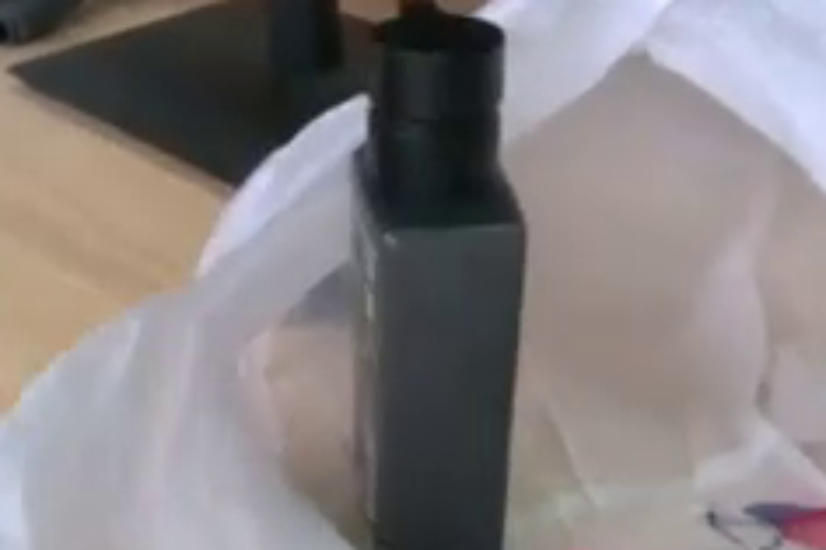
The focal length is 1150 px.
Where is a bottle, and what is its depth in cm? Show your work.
Position in the image: (435, 310)
Edges: (365, 287), (523, 287)
Size in the image = 523 - 365 = 158 px
Real size ≈ 3.6 cm
Depth = focal length · real size / size in the image = 1150 · 3.6 / 158 = 26.2 cm
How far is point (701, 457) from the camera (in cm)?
33.3
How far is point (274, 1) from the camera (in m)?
0.592
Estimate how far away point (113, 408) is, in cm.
25.2
